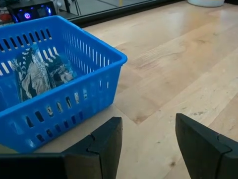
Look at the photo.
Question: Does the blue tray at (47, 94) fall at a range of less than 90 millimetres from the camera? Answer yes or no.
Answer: No

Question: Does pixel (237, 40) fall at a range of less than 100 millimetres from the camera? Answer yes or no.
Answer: No

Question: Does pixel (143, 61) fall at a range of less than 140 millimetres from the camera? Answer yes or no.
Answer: No

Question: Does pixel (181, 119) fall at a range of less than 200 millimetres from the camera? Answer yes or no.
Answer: Yes

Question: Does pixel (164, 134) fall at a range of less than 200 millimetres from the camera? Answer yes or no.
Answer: Yes

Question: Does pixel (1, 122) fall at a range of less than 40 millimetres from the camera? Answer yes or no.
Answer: No

